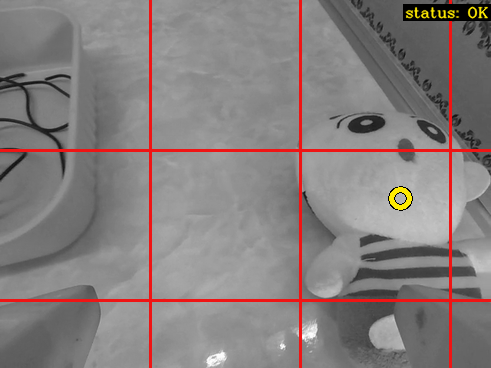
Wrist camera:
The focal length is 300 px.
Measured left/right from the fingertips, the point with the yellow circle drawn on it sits 3.5 inches right.
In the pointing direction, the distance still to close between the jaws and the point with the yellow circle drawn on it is 3.3 inches.
